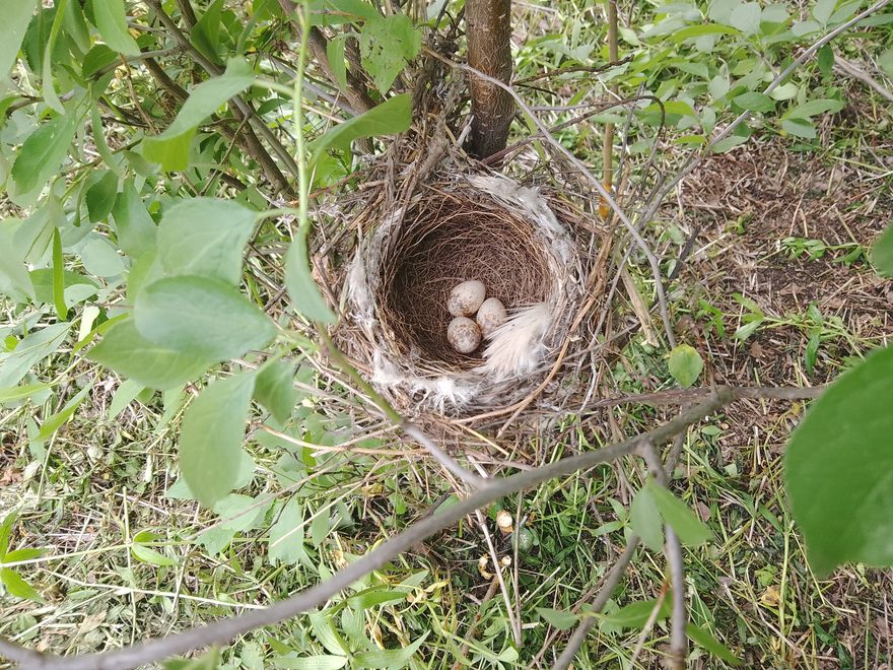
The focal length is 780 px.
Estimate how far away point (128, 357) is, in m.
0.224
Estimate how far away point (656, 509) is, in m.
0.227
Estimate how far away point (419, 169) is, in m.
0.389
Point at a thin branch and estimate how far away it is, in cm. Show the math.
Pixel: (590, 179)
Edge pixels: (429, 49), (675, 345)
Span in the image = sqrt((675 - 429)^2 + (345 - 49)^2) = 385 px
True span ≈ 16.3 cm
Distance from the camera = focal length * true span / span in the image = 780 * 16.3 / 385 = 33.0 cm
